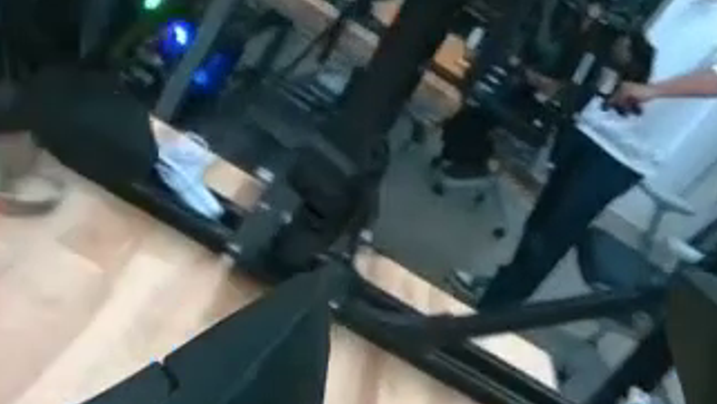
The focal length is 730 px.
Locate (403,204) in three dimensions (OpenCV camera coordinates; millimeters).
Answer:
(222, 9, 3462)

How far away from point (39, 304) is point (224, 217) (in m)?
0.231

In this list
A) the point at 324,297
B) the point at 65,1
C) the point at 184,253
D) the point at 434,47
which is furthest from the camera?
the point at 184,253

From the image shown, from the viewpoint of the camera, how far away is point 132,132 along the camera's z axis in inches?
15.18

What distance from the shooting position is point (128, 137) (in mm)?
383

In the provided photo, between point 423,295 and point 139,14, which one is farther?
point 423,295

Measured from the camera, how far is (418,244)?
317.1 cm

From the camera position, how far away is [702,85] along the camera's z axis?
7.568ft

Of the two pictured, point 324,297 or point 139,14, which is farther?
point 139,14

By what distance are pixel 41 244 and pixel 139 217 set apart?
0.366 ft

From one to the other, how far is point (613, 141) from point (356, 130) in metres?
1.979

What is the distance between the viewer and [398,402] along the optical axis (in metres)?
0.680

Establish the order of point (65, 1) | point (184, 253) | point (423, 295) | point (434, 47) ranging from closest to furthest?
point (65, 1)
point (434, 47)
point (184, 253)
point (423, 295)

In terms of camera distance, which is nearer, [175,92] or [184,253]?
[184,253]

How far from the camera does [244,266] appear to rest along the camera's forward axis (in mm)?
710

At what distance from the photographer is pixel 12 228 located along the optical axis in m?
0.602

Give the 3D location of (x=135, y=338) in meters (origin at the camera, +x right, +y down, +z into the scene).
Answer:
(-0.167, 0.103, 0.574)

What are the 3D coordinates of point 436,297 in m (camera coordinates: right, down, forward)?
(0.096, 0.116, 0.875)

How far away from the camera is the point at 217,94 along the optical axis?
264.5 cm

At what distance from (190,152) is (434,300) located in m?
0.326

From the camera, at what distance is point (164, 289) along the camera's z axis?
0.639 metres

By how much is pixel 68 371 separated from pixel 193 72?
5.269 ft

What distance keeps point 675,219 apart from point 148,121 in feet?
11.754
